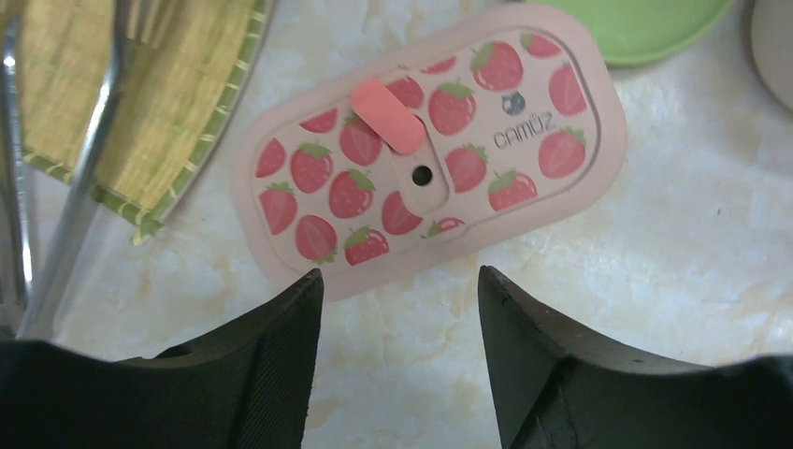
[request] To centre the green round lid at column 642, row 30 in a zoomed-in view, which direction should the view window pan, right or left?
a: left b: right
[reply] b: right
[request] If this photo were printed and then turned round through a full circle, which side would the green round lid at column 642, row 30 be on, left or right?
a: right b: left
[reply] a: right
